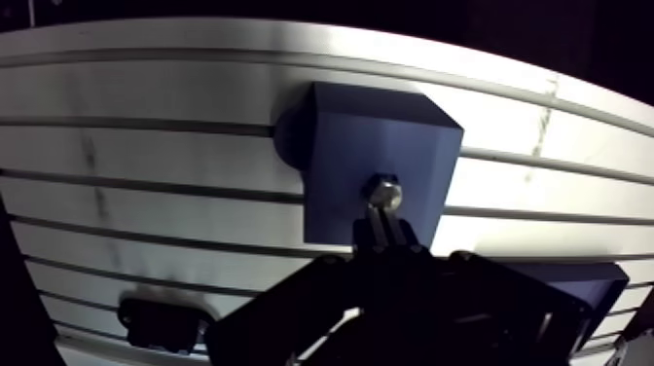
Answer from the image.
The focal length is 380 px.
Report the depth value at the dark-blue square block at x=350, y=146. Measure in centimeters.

17.7

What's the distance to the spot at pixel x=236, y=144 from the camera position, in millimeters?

249

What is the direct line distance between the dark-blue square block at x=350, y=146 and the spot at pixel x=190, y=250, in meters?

0.181

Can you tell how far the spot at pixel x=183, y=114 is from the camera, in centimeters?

23.8

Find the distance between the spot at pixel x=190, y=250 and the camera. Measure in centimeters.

29.3

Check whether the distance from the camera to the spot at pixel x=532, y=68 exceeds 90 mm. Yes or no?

Yes.

